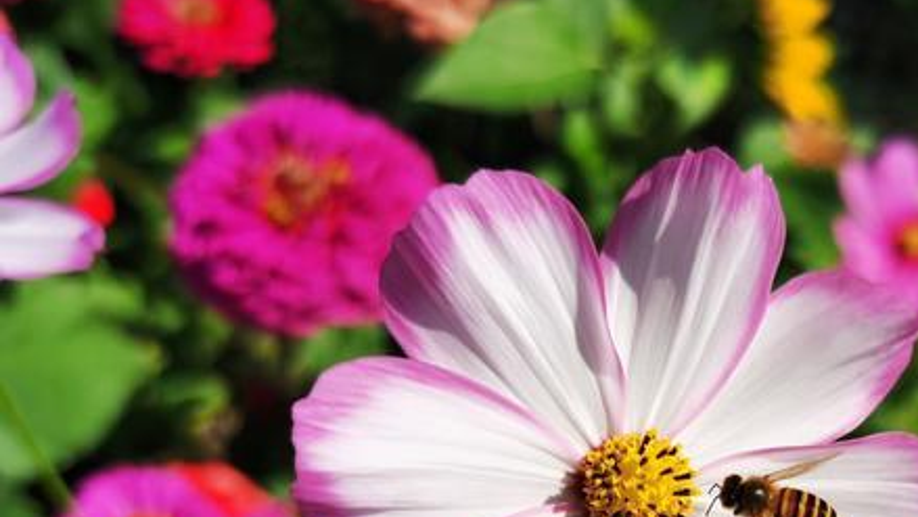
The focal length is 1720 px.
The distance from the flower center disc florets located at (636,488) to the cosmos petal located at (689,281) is 24 millimetres.
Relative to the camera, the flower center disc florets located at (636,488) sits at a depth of 195 millimetres.
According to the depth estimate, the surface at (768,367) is 197 millimetres from the camera.
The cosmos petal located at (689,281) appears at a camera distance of 193 millimetres.
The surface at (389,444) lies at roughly 181 millimetres from the camera.
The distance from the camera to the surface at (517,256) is 189 millimetres.
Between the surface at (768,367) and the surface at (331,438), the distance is 51 millimetres.
